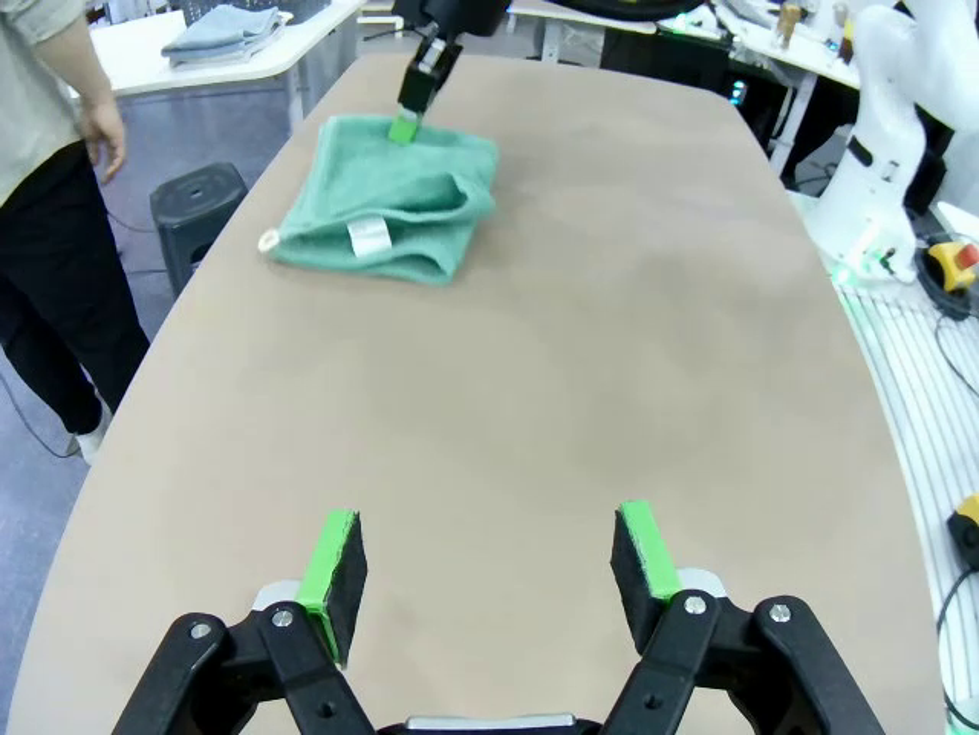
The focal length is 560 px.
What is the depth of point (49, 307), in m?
0.69
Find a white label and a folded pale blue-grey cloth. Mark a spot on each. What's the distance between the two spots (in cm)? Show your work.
White label: pixel (369, 233), depth ≈ 42.9 cm
Folded pale blue-grey cloth: pixel (222, 31), depth ≈ 74.2 cm
Difference across the image ≈ 59.6 cm
Depth difference = 74.2 - 42.9 = 31.3 cm
Distance = √(difference across the image² + depth difference²) = √(59.6² + 31.3²) = 67.3 cm
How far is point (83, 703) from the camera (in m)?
0.22
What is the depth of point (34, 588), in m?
1.01
